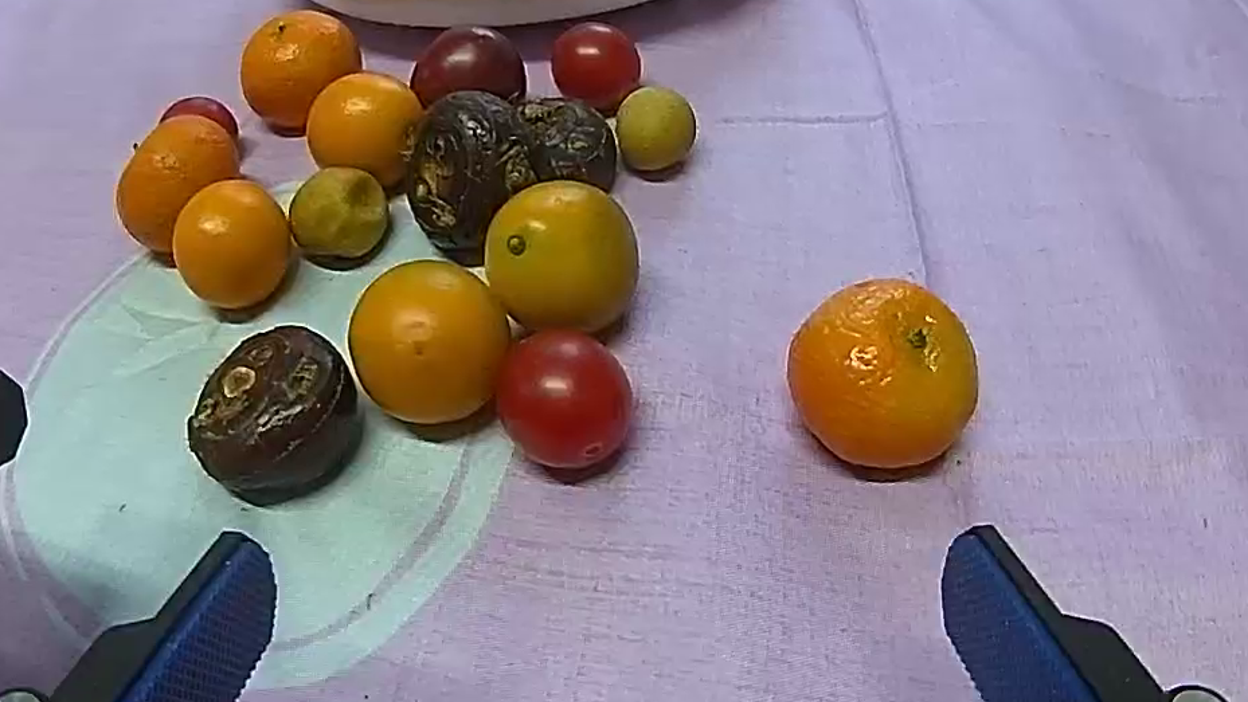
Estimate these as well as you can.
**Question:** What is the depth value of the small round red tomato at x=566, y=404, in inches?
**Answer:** approx. 6.7 in

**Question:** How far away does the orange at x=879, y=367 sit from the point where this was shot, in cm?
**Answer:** approx. 16.7 cm

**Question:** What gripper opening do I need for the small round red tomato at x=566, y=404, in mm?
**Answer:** approx. 29 mm

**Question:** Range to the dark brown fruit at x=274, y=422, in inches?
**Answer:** approx. 6.7 in

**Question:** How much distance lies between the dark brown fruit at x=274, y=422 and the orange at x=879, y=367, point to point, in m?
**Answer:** approx. 0.131 m

